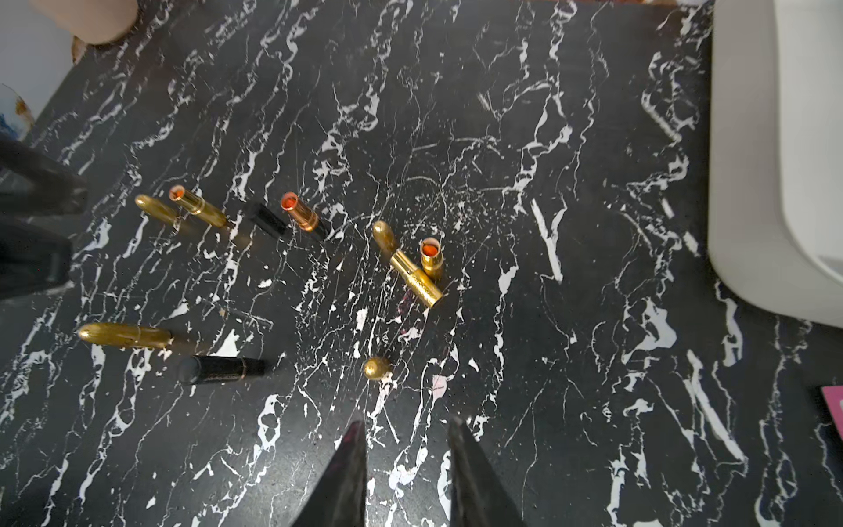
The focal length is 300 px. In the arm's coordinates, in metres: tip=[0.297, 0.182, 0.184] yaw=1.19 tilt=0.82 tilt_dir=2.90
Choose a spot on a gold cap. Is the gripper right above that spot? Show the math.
Gold cap: at (103, 333)
Where the gripper would land: (439, 400)
Offset right in the picture ≈ -0.279 m
Offset up in the picture ≈ 0.047 m
Picture right, in the arm's axes = (cos(yaw), sin(yaw)) = (cos(1.19), sin(1.19)) = (0.372, 0.928)
Picture up, in the arm's axes = (-sin(yaw), cos(yaw)) = (-0.928, 0.372)
Move = offset right × picture right + offset up × picture up = -0.279 × (0.372, 0.928) + 0.047 × (-0.928, 0.372) = (-0.147, -0.241) m
Goal = tip + move = (0.297, 0.182) + (-0.147, -0.241) = (0.150, -0.059) m
Distance to move = √((-0.147)² + (-0.241)²) = 0.282 m
Lined up (within 0.02 m)? 0.282 ≥ 0.02, so no
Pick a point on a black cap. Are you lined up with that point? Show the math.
Black cap: at (259, 214)
Where the gripper would land: (439, 400)
Offset right in the picture ≈ -0.172 m
Offset up in the picture ≈ 0.157 m
Picture right, in the arm's axes = (cos(yaw), sin(yaw)) = (cos(1.19), sin(1.19)) = (0.372, 0.928)
Picture up, in the arm's axes = (-sin(yaw), cos(yaw)) = (-0.928, 0.372)
Move = offset right × picture right + offset up × picture up = -0.172 × (0.372, 0.928) + 0.157 × (-0.928, 0.372) = (-0.210, -0.101) m
Goal = tip + move = (0.297, 0.182) + (-0.210, -0.101) = (0.087, 0.081) m
Distance to move = √((-0.210)² + (-0.101)²) = 0.233 m
Lined up (within 0.02 m)? 0.233 ≥ 0.02, so no
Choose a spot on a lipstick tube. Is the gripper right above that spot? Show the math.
Lipstick tube: at (194, 203)
Where the gripper would land: (439, 400)
Offset right in the picture ≈ -0.244 m
Offset up in the picture ≈ 0.172 m
Picture right, in the arm's axes = (cos(yaw), sin(yaw)) = (cos(1.19), sin(1.19)) = (0.372, 0.928)
Picture up, in the arm's axes = (-sin(yaw), cos(yaw)) = (-0.928, 0.372)
Move = offset right × picture right + offset up × picture up = -0.244 × (0.372, 0.928) + 0.172 × (-0.928, 0.372) = (-0.250, -0.162) m
Goal = tip + move = (0.297, 0.182) + (-0.250, -0.162) = (0.047, 0.020) m
Distance to move = √((-0.250)² + (-0.162)²) = 0.298 m
Lined up (within 0.02 m)? 0.298 ≥ 0.02, so no
